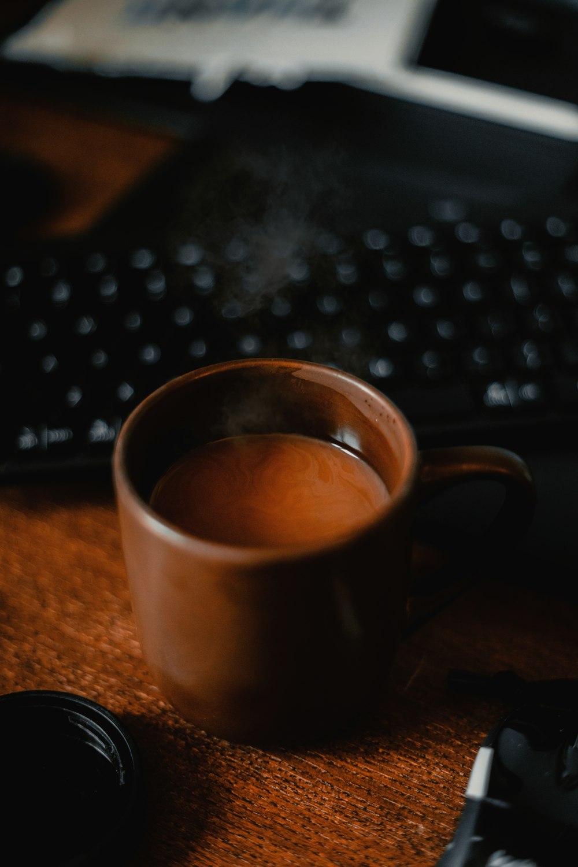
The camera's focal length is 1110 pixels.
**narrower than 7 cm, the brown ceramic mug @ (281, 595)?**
no

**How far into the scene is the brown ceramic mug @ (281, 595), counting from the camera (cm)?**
29

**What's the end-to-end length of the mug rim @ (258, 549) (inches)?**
3

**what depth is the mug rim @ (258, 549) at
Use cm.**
28

